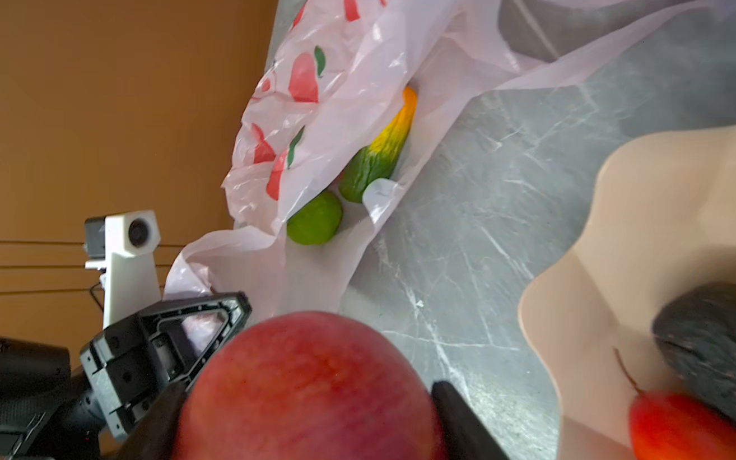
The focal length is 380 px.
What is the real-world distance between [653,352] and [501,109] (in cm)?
18.6

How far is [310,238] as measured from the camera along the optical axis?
42.7 centimetres

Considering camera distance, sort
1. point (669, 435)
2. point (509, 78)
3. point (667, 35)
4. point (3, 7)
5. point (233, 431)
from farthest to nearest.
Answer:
1. point (3, 7)
2. point (509, 78)
3. point (667, 35)
4. point (669, 435)
5. point (233, 431)

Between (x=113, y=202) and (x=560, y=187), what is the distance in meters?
0.61

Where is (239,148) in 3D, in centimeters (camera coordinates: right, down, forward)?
(-15.4, -9.1, 42.3)

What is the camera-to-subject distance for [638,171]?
216mm

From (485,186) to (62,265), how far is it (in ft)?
2.01

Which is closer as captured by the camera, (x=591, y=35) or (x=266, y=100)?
(x=591, y=35)

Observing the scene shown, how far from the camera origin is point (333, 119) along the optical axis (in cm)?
26.6

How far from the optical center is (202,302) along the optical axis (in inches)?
10.26

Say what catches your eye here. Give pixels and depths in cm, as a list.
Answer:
- green round fruit [315,218]: 41.8 cm

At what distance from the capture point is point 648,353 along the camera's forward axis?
0.809 feet

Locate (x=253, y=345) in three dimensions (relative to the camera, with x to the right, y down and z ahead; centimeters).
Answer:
(-2.5, 2.2, 7.9)

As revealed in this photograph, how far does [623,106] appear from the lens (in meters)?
0.27

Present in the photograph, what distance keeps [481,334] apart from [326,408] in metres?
0.29

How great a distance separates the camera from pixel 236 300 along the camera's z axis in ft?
0.84

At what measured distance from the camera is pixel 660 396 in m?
0.22
